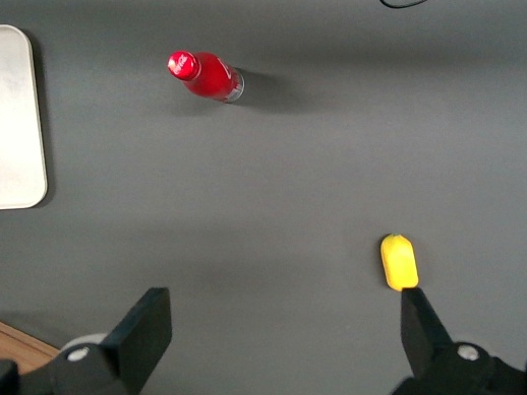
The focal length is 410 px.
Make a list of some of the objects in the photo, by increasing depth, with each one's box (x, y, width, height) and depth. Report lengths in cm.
- red bottle: [168, 51, 76, 52], 43.4 cm
- yellow plastic object: [380, 235, 39, 56], 58.5 cm

